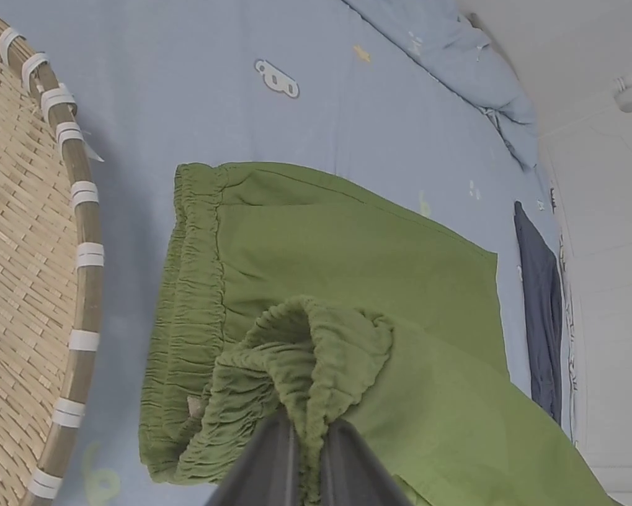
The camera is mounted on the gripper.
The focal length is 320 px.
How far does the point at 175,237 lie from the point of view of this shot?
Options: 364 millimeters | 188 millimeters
188 millimeters
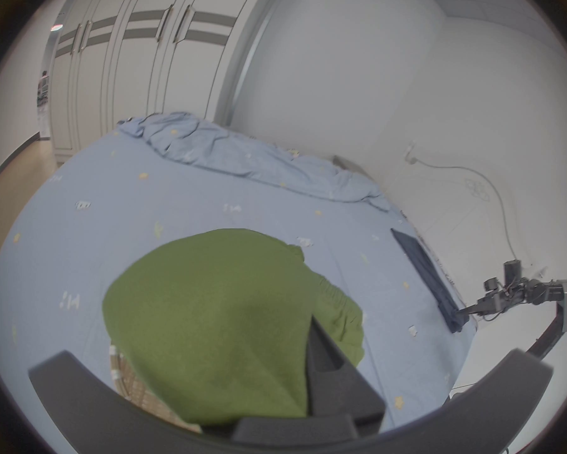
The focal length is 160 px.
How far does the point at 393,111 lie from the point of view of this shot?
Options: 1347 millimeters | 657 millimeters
1347 millimeters
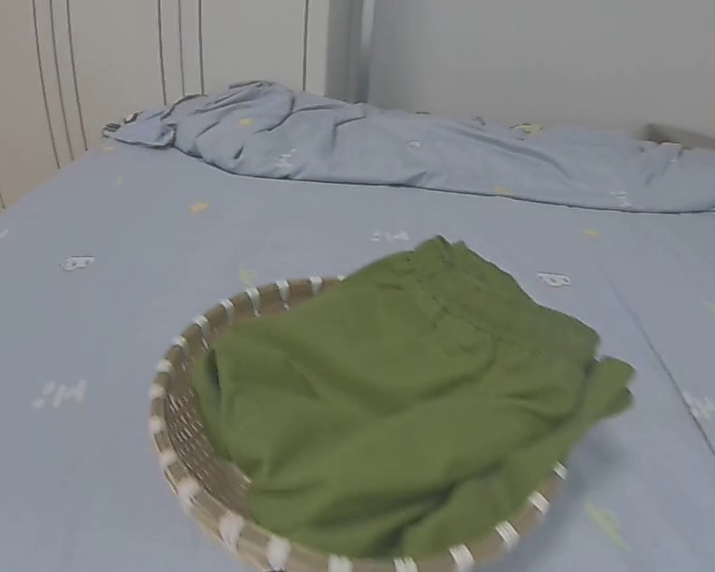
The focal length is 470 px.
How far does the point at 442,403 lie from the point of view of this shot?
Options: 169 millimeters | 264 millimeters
264 millimeters
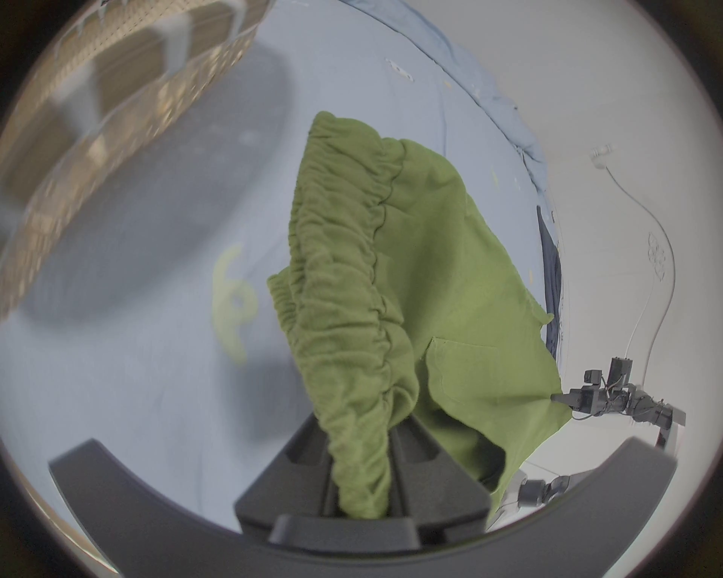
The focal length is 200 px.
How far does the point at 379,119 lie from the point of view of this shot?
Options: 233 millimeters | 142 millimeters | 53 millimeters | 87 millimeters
142 millimeters
